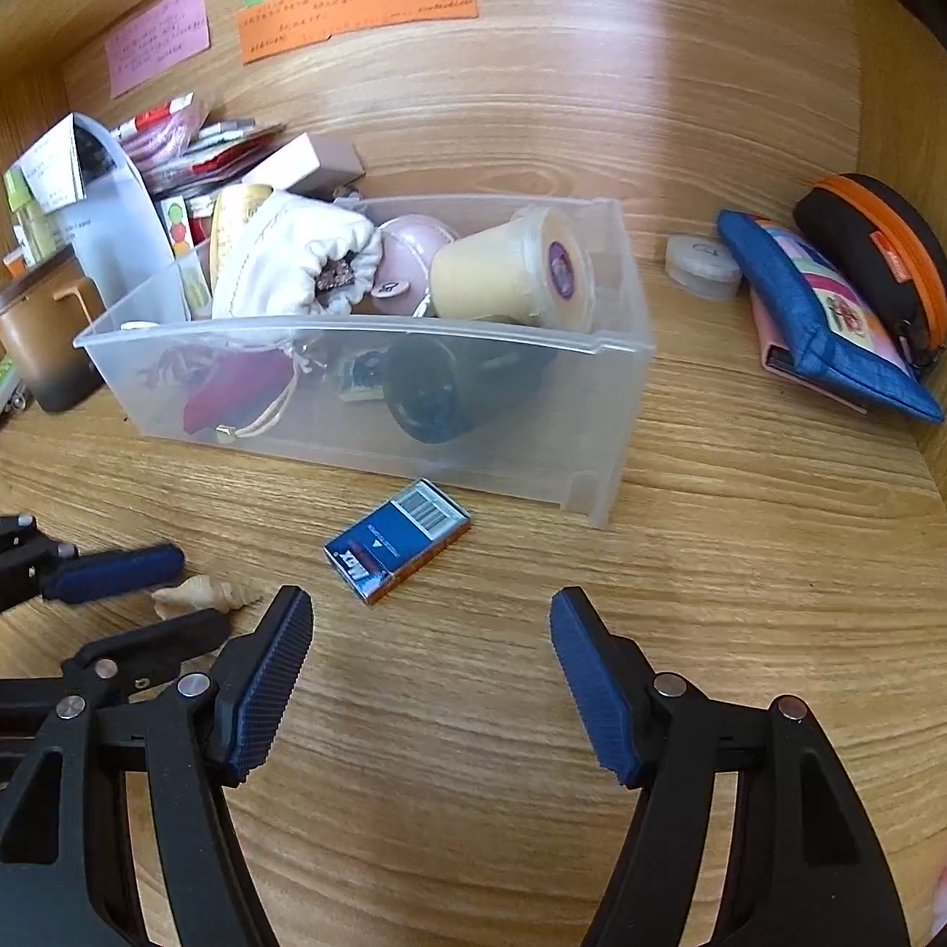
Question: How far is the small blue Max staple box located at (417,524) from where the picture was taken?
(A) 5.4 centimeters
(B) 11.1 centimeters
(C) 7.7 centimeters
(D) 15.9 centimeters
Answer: (D)

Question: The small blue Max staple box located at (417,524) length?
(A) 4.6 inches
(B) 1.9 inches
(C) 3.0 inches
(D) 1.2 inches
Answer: (B)

